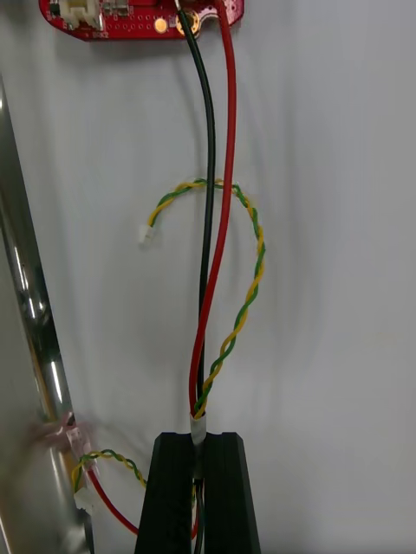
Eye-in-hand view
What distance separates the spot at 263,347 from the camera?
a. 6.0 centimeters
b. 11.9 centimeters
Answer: b
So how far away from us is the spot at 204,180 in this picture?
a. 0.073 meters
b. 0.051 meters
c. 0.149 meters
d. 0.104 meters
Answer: d
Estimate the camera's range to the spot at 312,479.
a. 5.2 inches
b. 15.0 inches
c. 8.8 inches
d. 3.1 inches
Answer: a
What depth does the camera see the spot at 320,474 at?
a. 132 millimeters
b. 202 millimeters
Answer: a
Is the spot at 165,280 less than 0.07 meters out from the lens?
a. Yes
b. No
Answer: b
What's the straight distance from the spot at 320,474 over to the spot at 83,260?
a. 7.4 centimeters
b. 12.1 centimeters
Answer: b
